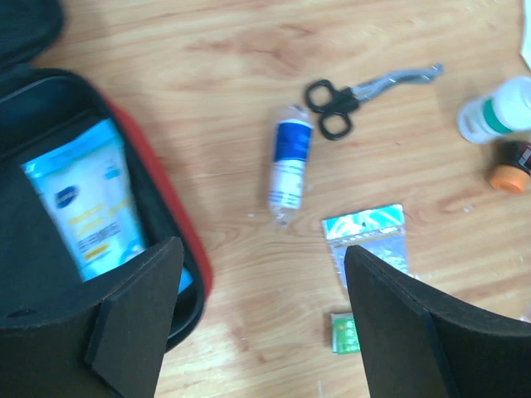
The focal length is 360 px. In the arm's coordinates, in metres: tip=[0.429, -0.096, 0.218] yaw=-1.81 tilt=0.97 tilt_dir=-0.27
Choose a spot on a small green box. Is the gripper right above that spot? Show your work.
Small green box: pixel (346, 343)
Spot straight below the gripper: (253, 242)
Offset right in the picture ≈ 0.088 m
Offset up in the picture ≈ -0.093 m
Picture right, in the arm's axes = (cos(yaw), sin(yaw)) = (cos(-1.81), sin(-1.81)) = (-0.237, -0.972)
Picture up, in the arm's axes = (-sin(yaw), cos(yaw)) = (0.972, -0.237)
Move = offset right * picture right + offset up * picture up = 0.088 * (-0.237, -0.972) + (-0.093) * (0.972, -0.237) = (-0.111, -0.063) m
Target = tip + move = (0.429, -0.096) + (-0.111, -0.063) = (0.318, -0.159) m
Distance to move = sqrt((-0.111)^2 + (-0.063)^2) = 0.128 m
Lined up (within 0.02 m)? 0.128 >= 0.02, so no
